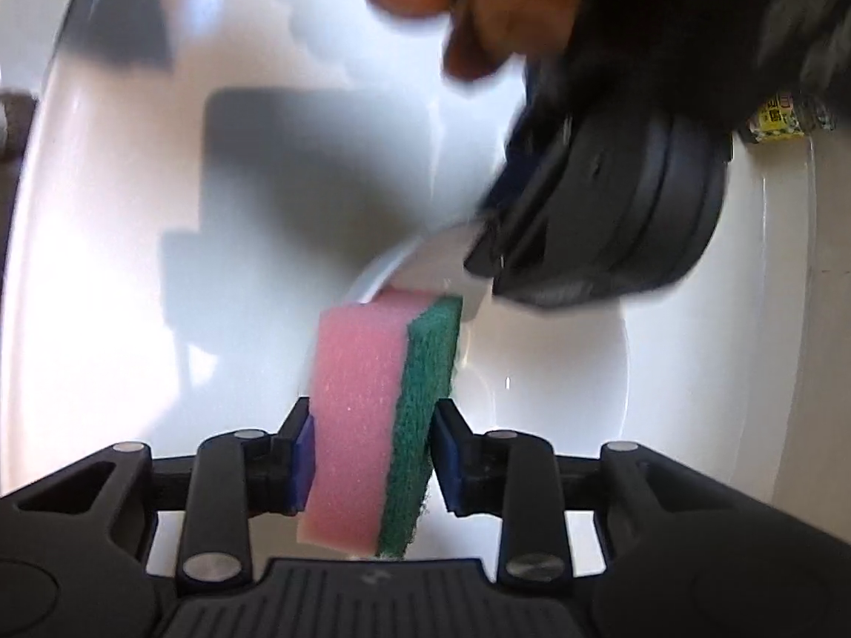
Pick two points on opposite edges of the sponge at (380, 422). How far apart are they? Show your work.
True size ~ 2.7 cm
Endpoints: (311, 412), (427, 429)
Size in the image = sqrt((427 - 311)**2 + (429 - 412)**2) = 117 px
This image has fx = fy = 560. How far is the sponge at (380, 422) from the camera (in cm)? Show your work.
Distance from the camera = focal length * true size / size in the image = 560 * 2.7 / 117 = 12.9 cm
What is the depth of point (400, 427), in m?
0.120
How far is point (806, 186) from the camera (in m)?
0.407
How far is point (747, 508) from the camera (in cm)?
6.3
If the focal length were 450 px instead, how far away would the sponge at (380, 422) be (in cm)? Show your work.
Distance from the camera = focal length * true size / size in the image = 450 * 2.7 / 117 = 10.4 cm
